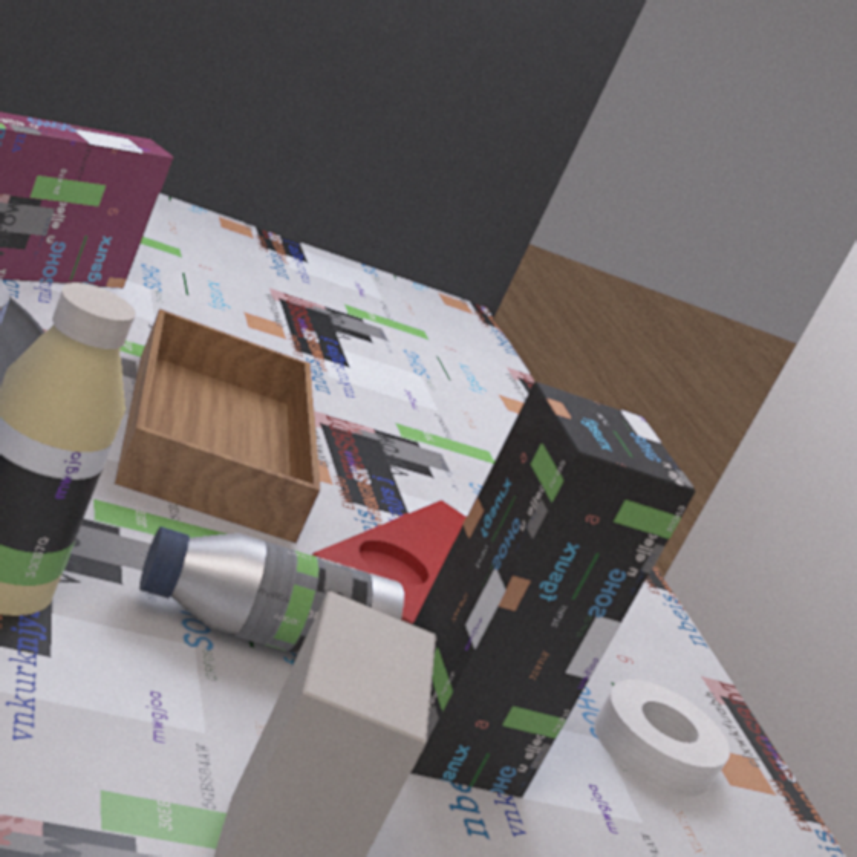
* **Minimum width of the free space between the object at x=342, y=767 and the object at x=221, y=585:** 9.7 cm
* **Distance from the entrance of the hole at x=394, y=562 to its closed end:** 0.8 cm
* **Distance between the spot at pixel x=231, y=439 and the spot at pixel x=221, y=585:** 21.2 cm
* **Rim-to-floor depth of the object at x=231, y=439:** 3.0 cm
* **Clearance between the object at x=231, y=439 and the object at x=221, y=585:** 7.5 cm
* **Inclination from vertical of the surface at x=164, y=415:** 90°
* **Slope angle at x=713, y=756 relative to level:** 1°
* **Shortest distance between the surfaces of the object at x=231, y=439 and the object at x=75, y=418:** 10.0 cm
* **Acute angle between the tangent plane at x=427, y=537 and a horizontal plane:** 0°
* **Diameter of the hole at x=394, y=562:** 4.1 cm
